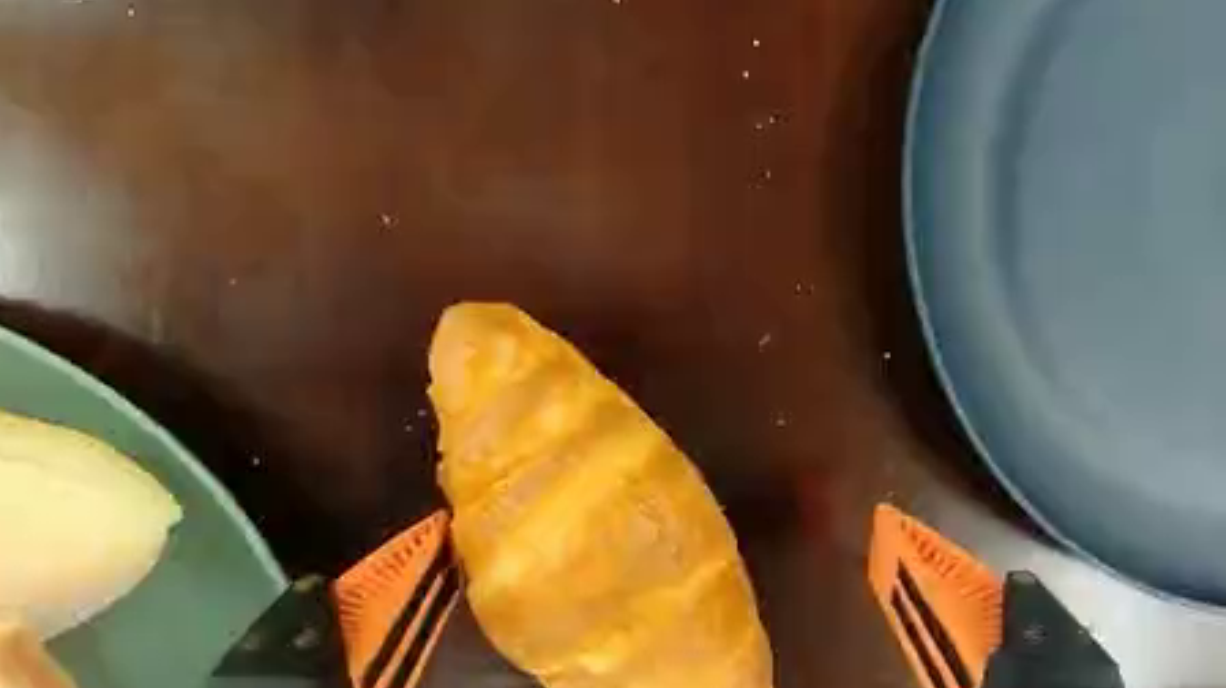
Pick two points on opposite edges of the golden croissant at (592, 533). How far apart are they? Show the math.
Real span ~ 6.2 cm
Endpoints: (467, 572), (712, 498)
Span in pixels = sqrt((712 - 467)**2 + (572 - 498)**2) = 256 px
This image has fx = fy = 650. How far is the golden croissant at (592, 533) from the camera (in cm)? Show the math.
Depth = focal length * real span / span in pixels = 650 * 6.2 / 256 = 15.7 cm
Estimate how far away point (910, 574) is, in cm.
15.9
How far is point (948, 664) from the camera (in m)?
0.14
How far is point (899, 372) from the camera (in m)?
0.20
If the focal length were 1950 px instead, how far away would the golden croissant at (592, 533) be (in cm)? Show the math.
Depth = focal length * real span / span in pixels = 1950 * 6.2 / 256 = 47.2 cm
